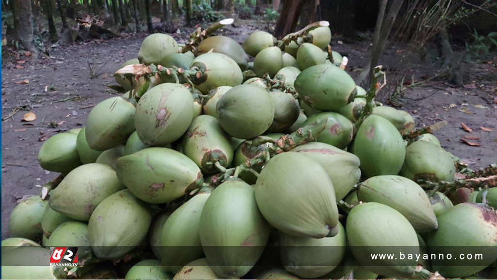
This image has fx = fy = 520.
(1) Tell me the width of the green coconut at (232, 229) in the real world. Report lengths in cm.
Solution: 16.7 cm.
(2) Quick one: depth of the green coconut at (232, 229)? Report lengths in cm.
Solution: 124.7 cm.
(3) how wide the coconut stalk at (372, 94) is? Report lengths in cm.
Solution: 3.0 cm.
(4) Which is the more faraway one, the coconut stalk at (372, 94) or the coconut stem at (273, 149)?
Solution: The coconut stalk.
